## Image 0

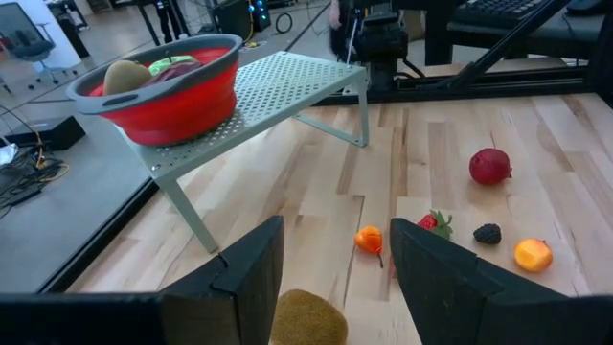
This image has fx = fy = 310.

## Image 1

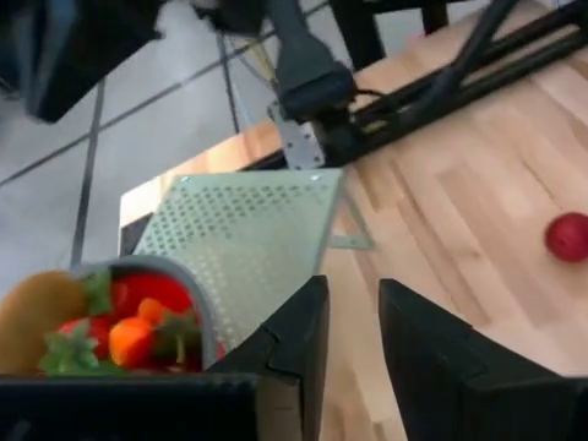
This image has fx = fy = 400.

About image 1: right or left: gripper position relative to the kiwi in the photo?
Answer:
Right
